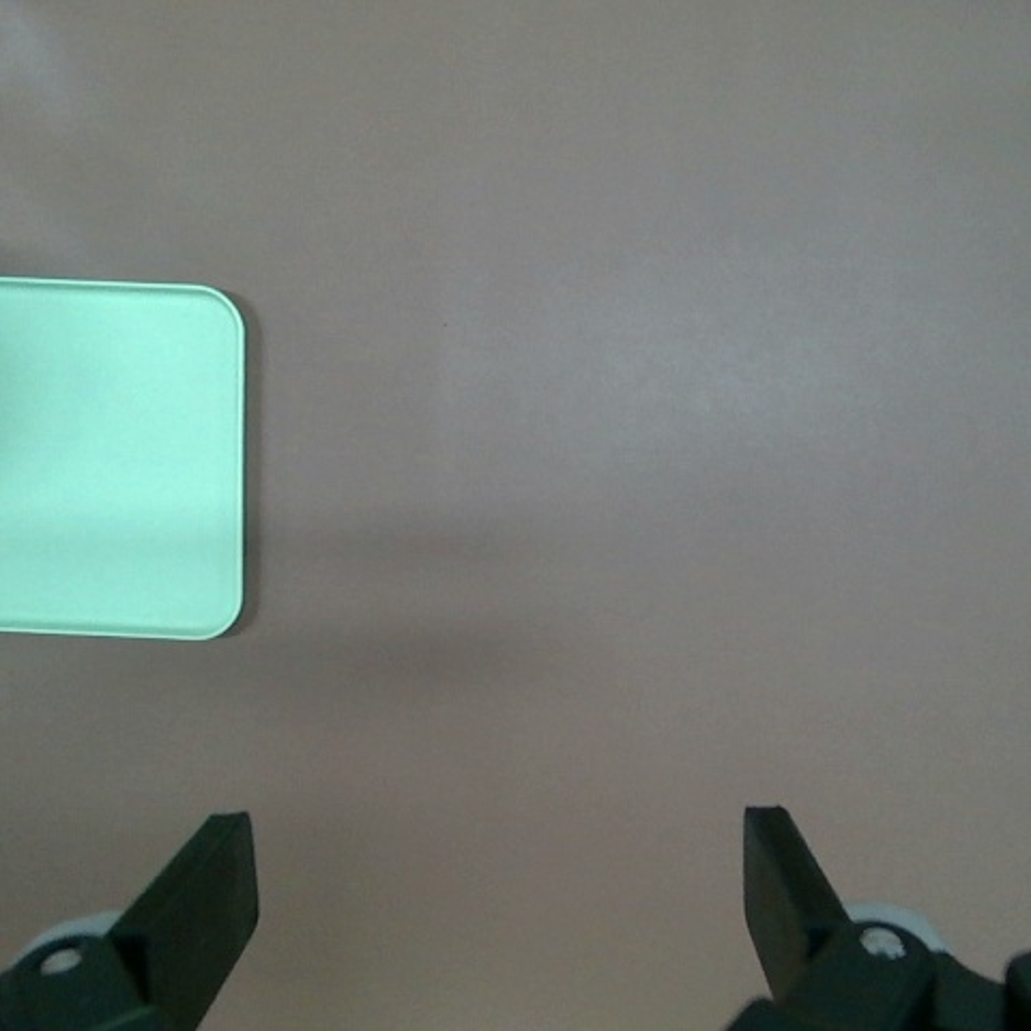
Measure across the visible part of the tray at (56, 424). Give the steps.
True size: about 26.5 cm
Edge pixels: (48, 631), (55, 281)
Apparent size = sqrt((55 - 48)^2 + (631 - 281)^2) = 350 px
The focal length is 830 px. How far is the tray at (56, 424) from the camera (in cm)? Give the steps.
Distance from the camera = focal length * true size / apparent size = 830 * 26.5 / 350 = 62.8 cm
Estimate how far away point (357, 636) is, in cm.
64.1
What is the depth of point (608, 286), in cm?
61.4
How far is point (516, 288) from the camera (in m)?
0.615
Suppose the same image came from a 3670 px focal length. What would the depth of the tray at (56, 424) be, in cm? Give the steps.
Distance from the camera = focal length * true size / apparent size = 3670 * 26.5 / 350 = 277.9 cm
